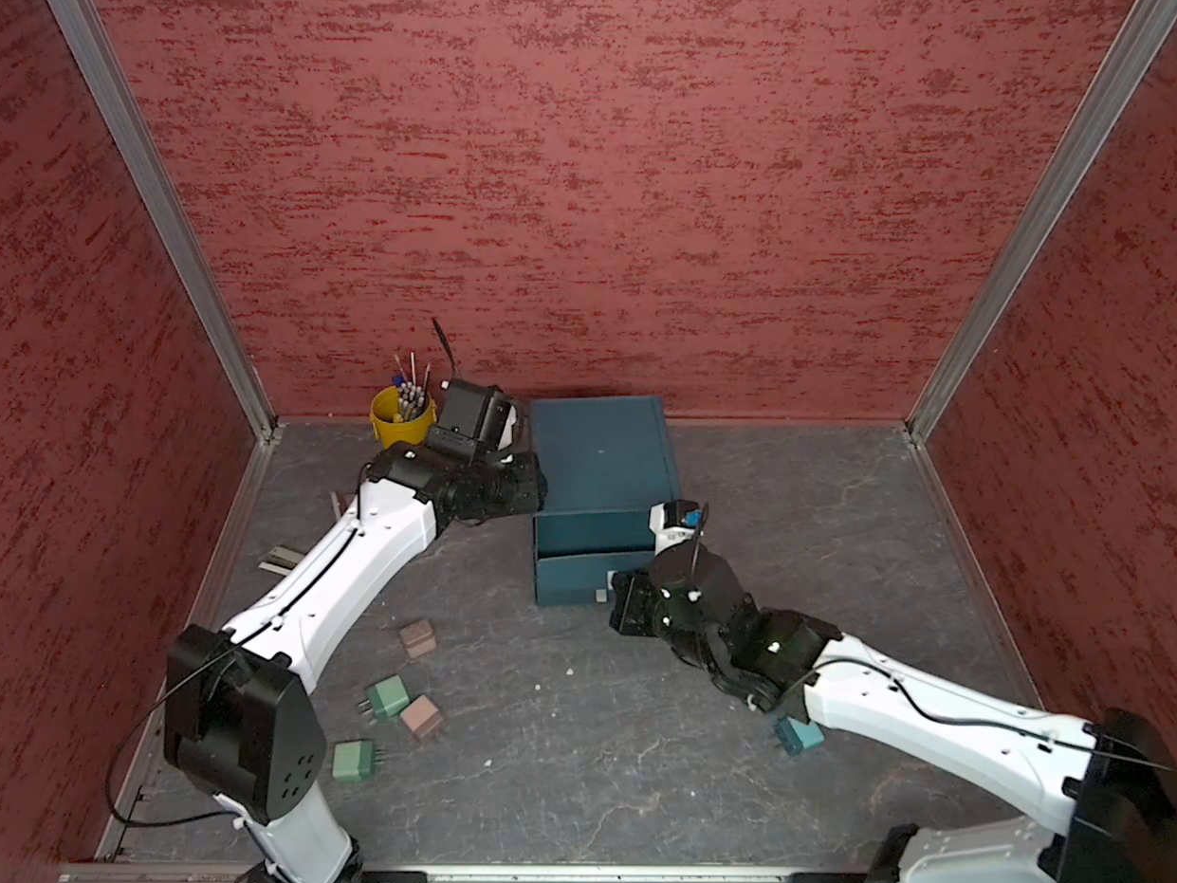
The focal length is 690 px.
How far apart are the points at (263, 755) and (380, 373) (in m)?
0.83
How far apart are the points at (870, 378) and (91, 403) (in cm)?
116.9
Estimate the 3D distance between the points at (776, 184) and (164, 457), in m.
0.93
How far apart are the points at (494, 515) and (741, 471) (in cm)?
56.1
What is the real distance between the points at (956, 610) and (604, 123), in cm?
83.8
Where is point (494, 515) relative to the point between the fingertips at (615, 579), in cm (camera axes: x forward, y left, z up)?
-4.0, 13.7, 7.6
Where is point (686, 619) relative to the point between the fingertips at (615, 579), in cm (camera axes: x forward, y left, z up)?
-20.0, -4.7, -0.9
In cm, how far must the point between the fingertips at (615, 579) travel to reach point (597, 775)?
25.5
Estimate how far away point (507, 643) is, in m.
0.96
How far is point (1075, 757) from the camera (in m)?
0.44
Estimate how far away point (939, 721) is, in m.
0.48
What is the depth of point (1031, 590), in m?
0.99
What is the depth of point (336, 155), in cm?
89.7
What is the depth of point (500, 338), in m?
1.13
